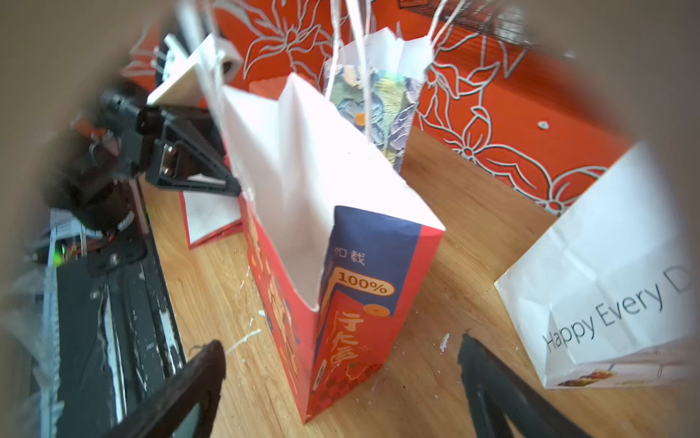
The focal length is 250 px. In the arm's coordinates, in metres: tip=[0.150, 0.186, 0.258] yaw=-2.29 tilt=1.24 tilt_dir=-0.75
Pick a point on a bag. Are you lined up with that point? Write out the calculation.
Bag: at (596, 292)
Where the gripper would land if it went straight down: (322, 430)
Offset right in the picture ~ 0.286 m
Offset up in the picture ~ 0.103 m
Picture right, in the arm's axes = (cos(yaw), sin(yaw)) = (cos(-2.29), sin(-2.29)) = (-0.659, -0.752)
Picture up, in the arm's axes = (-sin(yaw), cos(yaw)) = (0.752, -0.659)
Move = offset right * picture right + offset up * picture up = 0.286 * (-0.659, -0.752) + 0.103 * (0.752, -0.659) = (-0.111, -0.283) m
Target = tip + move = (0.150, 0.186) + (-0.111, -0.283) = (0.039, -0.097) m
Length of the move = sqrt((-0.111)**2 + (-0.283)**2) = 0.304 m
Lined up (within 0.02 m)? 0.304 >= 0.02, so no
